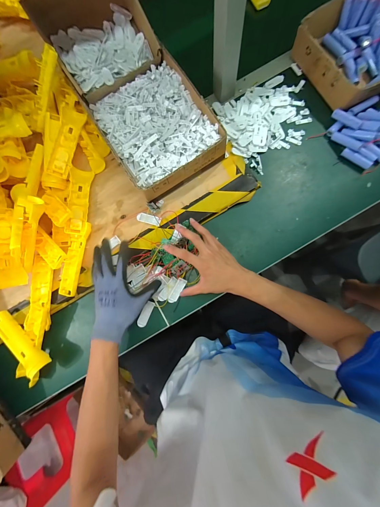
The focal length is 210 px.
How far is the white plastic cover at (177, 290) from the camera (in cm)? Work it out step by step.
Opposite edges: (183, 279), (169, 303)
Real span: about 6.0 cm
Span in pixels = sqrt((183 - 169)^2 + (303 - 279)^2) = 28 px
Depth = focal length * real span / span in pixels = 210 * 6.0 / 28 = 45.0 cm
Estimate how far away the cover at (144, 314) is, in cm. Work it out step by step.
Opposite edges: (152, 301), (139, 327)
Real span: about 6.3 cm
Span in pixels = sqrt((152 - 139)^2 + (327 - 301)^2) = 29 px
Depth = focal length * real span / span in pixels = 210 * 6.3 / 29 = 45.6 cm
